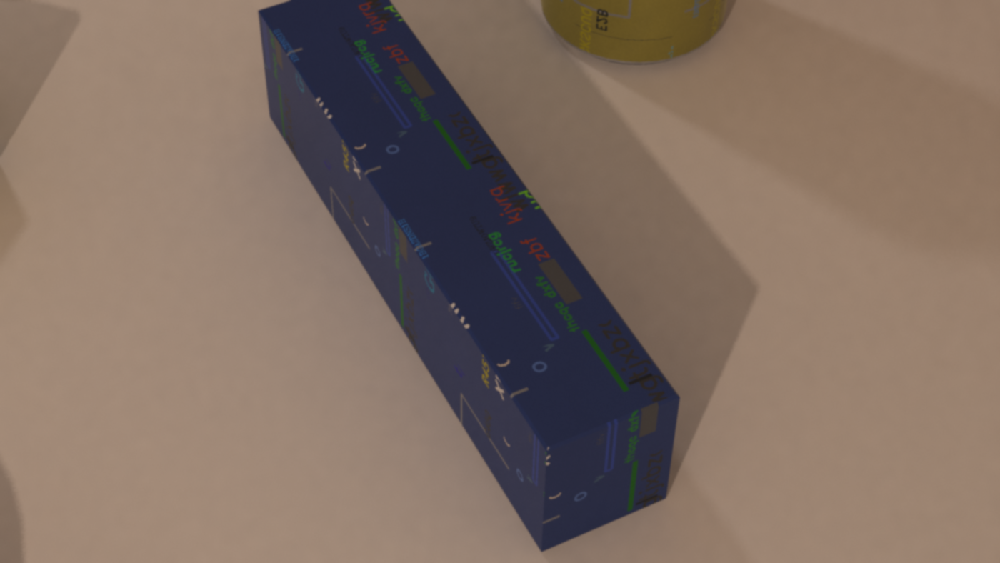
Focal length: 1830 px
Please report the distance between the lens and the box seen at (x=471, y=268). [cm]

50.9

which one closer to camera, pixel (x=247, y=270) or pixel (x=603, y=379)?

pixel (x=603, y=379)

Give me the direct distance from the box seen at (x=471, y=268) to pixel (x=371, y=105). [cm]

7.3

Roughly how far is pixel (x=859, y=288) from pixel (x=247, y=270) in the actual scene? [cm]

19.1

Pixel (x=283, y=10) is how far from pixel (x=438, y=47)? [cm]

7.7

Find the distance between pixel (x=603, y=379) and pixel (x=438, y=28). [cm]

20.9

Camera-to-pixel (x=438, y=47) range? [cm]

64.3

